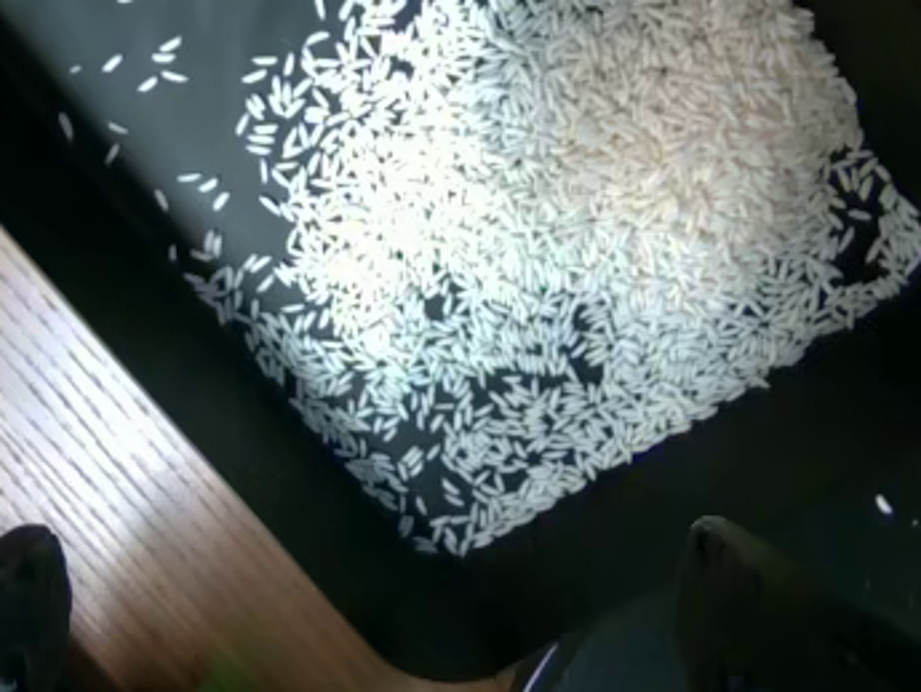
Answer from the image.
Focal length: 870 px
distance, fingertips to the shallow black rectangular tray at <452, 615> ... 6.6 in
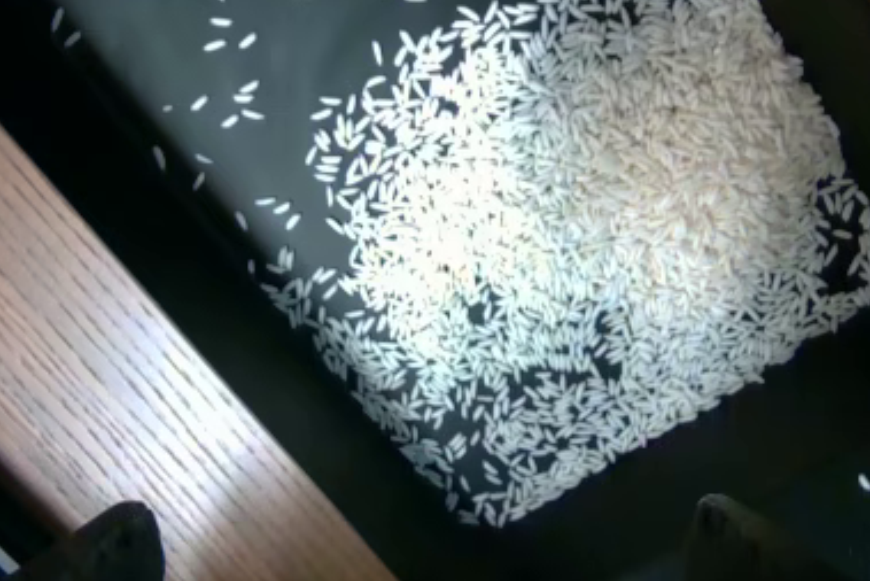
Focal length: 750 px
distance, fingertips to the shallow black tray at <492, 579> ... 6.5 in
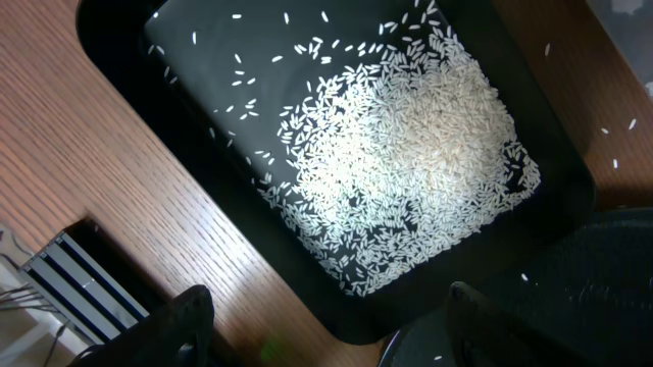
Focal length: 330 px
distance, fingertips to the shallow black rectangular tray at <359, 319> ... 6.6 in
